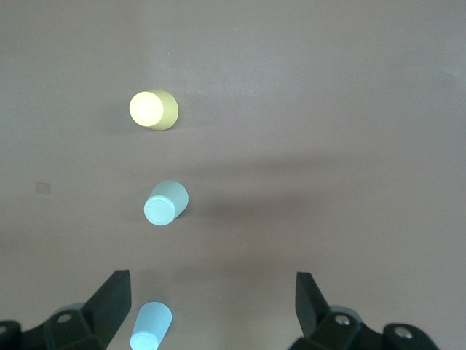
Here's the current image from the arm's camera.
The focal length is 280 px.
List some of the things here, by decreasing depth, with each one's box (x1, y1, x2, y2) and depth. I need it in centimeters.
1. light blue cylinder: [130, 302, 173, 350], 56.8 cm
2. light blue cylinder: [144, 181, 189, 225], 49.7 cm
3. yellow cylinder: [129, 90, 178, 131], 46.6 cm

